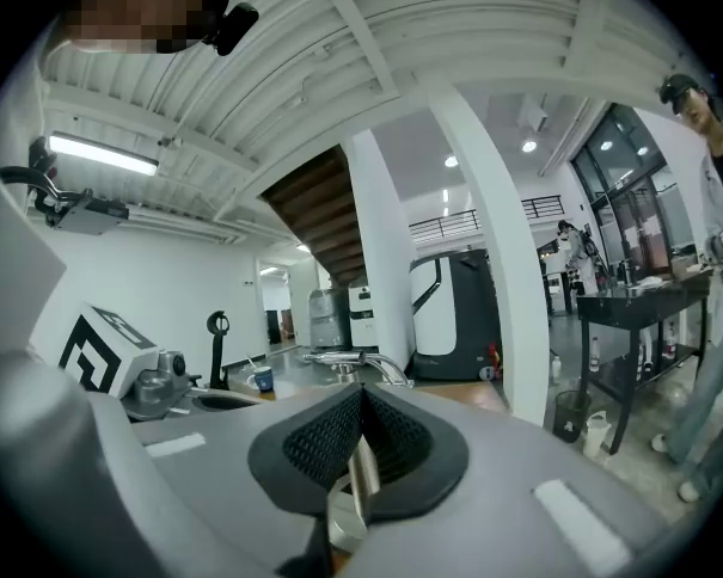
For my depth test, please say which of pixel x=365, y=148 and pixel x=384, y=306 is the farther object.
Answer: Pixel x=365, y=148, it's more distant.
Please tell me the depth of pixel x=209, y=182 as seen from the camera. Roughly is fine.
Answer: 1.7m, roughly.
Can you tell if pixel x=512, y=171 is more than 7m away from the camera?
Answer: no
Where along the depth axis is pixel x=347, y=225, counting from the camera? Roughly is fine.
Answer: Depth: 2.3m.
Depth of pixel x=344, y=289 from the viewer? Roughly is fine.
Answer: Around 2.5m.
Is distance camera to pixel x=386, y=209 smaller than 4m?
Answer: yes
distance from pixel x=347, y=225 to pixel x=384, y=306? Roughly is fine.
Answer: It comes to 1.5m.
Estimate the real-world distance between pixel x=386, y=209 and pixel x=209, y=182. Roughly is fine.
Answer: About 2.2m.
